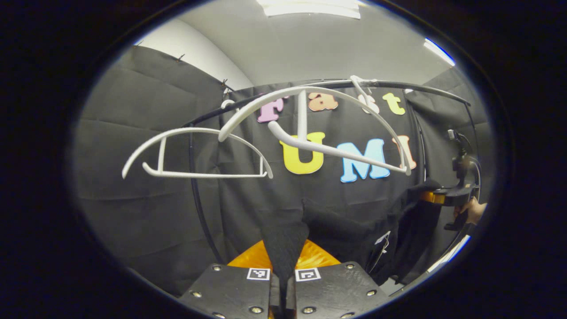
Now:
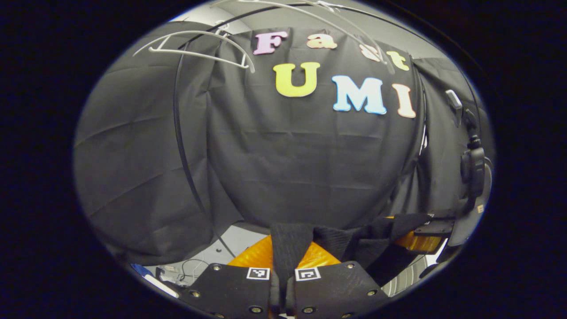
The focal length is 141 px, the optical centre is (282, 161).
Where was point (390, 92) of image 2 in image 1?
[391, 148]
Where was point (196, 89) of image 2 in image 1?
[205, 163]
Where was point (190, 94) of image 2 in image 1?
[199, 167]
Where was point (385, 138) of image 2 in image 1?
[390, 198]
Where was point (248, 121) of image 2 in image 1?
[261, 198]
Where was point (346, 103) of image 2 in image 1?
[352, 173]
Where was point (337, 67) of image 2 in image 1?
[340, 133]
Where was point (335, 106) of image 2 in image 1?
[343, 178]
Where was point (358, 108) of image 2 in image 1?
[363, 176]
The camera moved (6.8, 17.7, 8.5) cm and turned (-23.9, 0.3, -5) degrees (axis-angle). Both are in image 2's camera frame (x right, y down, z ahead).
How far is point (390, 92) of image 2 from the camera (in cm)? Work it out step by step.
Match in image 1: (391, 148)
Lens distortion: too large to triangulate
Depth by eye: about 61.5 cm
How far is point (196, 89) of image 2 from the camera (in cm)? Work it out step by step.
Match in image 1: (205, 163)
Lens distortion: too large to triangulate
Depth by eye: about 76.9 cm
